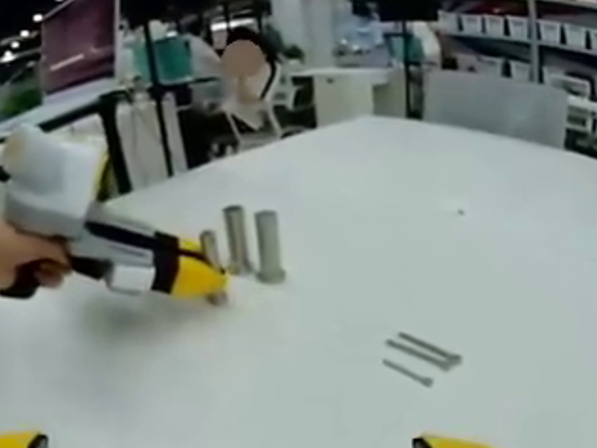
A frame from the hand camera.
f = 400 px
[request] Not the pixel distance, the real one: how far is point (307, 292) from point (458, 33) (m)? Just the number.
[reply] 5.45
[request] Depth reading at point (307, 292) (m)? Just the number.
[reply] 0.35
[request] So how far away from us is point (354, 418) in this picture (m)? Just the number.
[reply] 0.22
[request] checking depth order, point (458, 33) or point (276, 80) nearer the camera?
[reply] point (276, 80)
